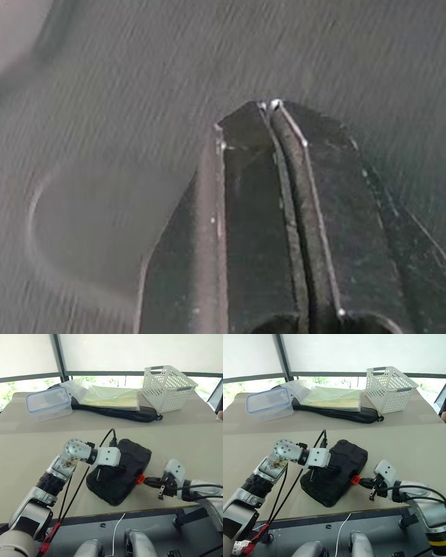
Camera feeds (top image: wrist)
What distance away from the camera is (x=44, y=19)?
0.471ft

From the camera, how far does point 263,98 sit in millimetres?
119

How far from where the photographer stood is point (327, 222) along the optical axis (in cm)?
7.2

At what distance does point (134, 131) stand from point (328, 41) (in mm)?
38

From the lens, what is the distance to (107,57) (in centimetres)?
13.3

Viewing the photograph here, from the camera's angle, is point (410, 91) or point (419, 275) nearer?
point (419, 275)

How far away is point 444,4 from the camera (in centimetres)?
11.0

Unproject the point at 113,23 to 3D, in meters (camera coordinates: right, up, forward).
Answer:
(-0.022, 0.029, 0.135)

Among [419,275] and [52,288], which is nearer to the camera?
[419,275]

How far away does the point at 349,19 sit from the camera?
0.12 metres

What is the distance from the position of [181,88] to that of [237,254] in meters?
0.06

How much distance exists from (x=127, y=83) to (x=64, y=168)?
0.02 meters

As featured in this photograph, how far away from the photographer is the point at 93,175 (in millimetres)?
123

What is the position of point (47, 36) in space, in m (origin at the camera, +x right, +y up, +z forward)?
(-0.037, 0.028, 0.142)

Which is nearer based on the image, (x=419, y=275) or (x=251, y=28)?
(x=419, y=275)

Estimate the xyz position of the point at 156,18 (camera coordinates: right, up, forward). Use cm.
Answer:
(-1.3, 3.0, 13.1)

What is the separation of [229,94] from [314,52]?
0.056 feet

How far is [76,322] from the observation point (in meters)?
0.11

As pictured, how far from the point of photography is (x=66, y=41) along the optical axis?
0.14 m
